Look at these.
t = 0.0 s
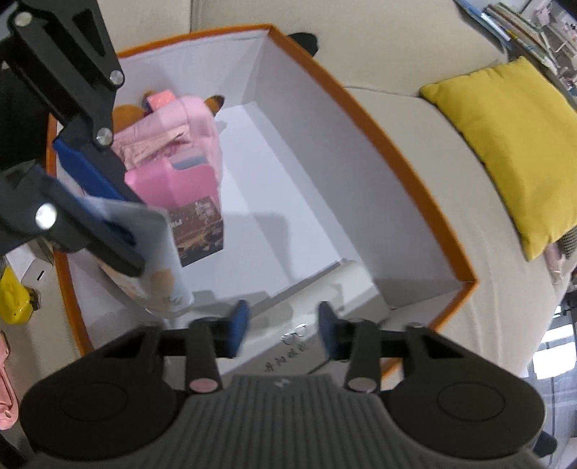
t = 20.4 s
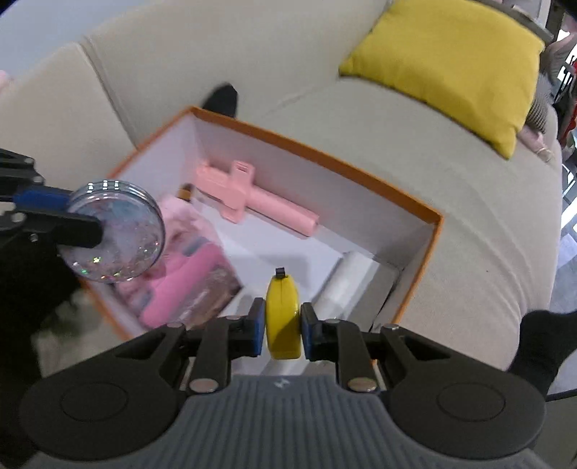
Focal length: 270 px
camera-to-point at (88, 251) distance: 12.5 cm
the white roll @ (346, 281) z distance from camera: 25.6 cm
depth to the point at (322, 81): 54.6 cm
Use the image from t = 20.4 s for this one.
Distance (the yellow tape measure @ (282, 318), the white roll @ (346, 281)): 13.3 cm
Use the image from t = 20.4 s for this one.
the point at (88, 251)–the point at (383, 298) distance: 24.5 cm
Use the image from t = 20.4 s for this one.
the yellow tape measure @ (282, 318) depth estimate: 13.9 cm
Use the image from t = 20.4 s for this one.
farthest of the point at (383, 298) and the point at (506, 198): The point at (506, 198)
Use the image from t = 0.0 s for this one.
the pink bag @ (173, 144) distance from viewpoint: 17.9 cm
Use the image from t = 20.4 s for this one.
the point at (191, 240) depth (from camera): 24.7 cm
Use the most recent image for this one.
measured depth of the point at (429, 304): 27.1 cm
